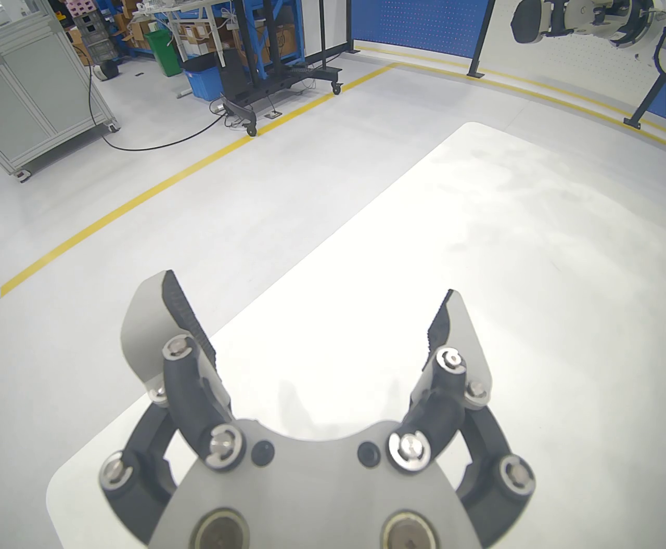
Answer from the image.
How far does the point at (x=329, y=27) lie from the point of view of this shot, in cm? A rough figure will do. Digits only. 265
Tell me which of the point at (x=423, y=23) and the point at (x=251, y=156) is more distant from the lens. point at (x=423, y=23)
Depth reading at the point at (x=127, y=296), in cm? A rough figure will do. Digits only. 112
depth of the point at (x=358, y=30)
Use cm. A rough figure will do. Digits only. 277
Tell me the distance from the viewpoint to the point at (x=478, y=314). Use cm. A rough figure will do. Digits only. 32
